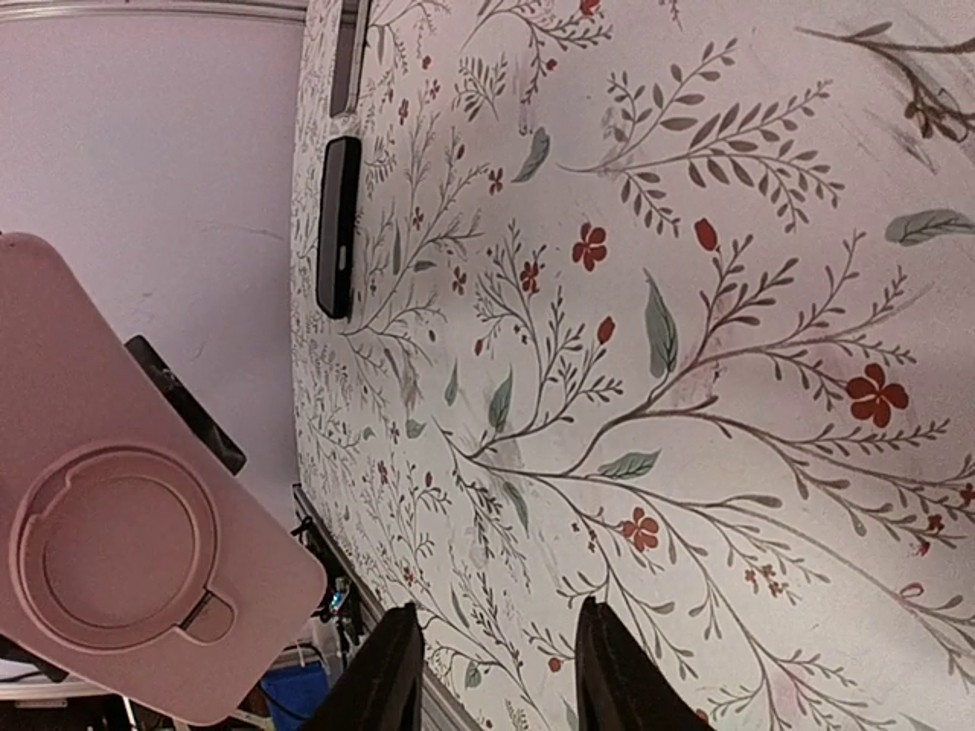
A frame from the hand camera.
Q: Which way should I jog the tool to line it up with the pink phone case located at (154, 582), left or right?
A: left
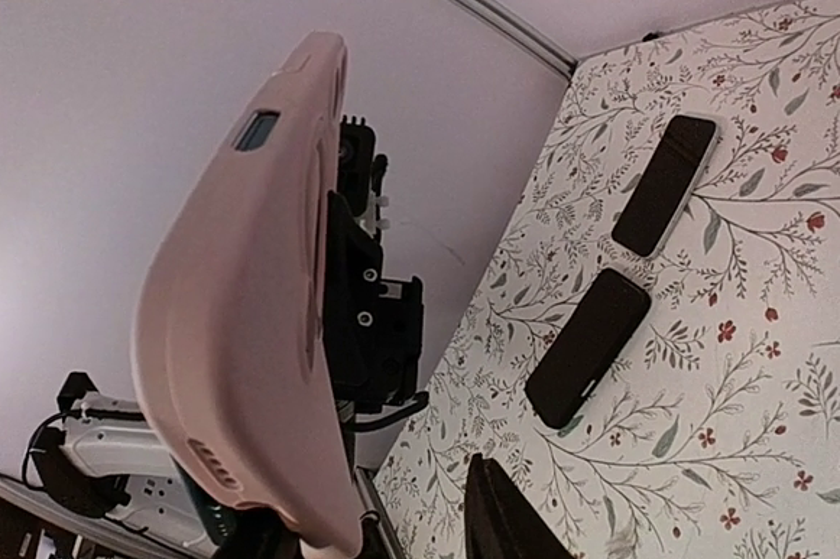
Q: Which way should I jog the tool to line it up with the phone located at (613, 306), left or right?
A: right
